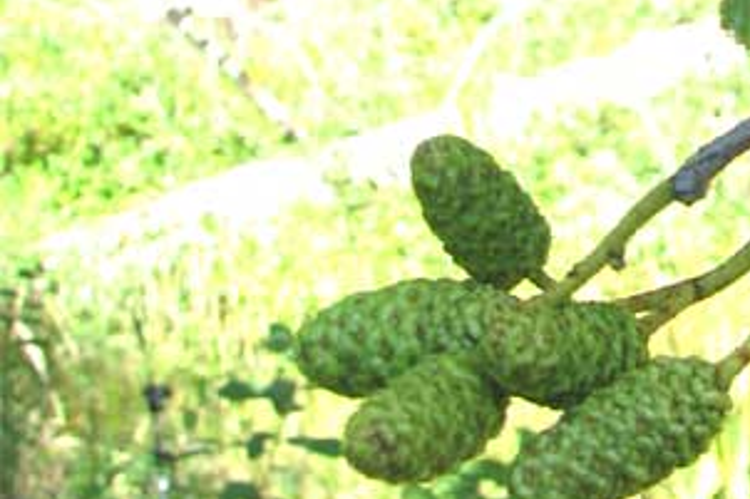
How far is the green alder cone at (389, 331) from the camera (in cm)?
24.9
